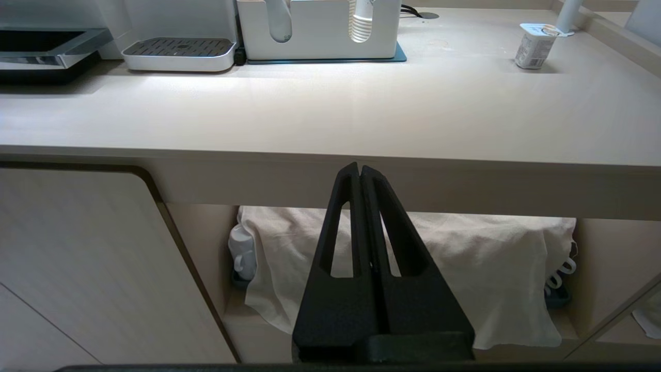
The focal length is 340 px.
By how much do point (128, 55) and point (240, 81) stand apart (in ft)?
0.661

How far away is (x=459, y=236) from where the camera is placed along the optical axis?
2.339ft

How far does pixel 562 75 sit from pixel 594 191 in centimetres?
26.6

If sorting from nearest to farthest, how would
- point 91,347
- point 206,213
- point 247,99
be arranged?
1. point 247,99
2. point 206,213
3. point 91,347

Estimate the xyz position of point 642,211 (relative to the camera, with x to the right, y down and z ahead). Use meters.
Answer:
(0.417, 0.028, 0.447)

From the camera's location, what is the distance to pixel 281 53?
0.609 meters

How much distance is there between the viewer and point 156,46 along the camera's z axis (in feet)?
1.973

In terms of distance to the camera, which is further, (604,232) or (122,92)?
(604,232)

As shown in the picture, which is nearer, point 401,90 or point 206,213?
point 401,90

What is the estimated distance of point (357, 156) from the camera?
40.7 centimetres

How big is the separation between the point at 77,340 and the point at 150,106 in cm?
73.1

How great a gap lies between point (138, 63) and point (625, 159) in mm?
732

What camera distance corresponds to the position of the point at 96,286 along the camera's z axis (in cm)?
65.0

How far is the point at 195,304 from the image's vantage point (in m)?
0.675

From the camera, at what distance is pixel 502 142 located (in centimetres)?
42.9

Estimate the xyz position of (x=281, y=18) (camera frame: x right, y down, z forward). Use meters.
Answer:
(-0.085, -0.292, 0.570)

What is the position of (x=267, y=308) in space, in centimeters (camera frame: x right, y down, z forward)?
(-14.6, 26.9, 76.7)

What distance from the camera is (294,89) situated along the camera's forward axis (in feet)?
1.759

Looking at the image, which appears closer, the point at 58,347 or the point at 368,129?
the point at 368,129

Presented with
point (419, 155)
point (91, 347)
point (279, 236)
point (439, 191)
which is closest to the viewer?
point (419, 155)

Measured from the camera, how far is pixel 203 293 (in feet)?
2.142

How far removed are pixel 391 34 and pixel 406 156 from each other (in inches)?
11.91

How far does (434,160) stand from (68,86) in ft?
1.938
